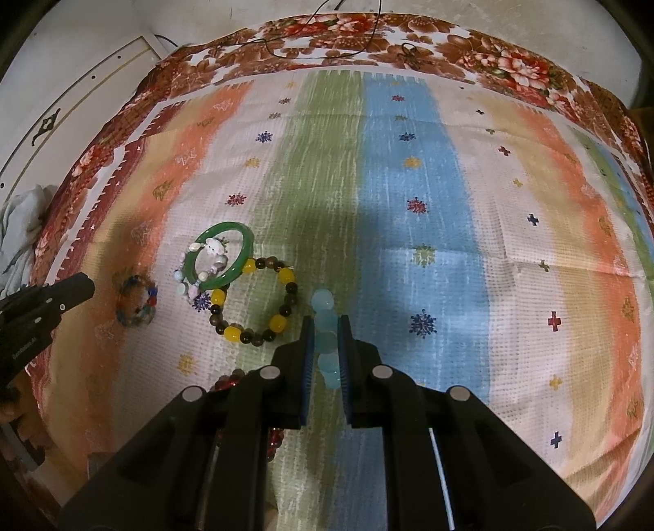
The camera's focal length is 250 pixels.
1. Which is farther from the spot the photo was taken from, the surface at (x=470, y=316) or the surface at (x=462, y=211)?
surface at (x=462, y=211)
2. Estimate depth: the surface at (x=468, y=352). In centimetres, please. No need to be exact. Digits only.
17
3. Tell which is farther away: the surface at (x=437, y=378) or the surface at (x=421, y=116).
surface at (x=421, y=116)
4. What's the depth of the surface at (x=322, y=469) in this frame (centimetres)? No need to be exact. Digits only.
14
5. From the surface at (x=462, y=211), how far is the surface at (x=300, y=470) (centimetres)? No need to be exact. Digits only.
27
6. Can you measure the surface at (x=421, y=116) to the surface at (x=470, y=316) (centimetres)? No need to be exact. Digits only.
29
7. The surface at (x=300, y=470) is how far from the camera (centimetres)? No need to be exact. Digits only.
14
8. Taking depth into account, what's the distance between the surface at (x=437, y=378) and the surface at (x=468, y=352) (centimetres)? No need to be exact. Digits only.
3
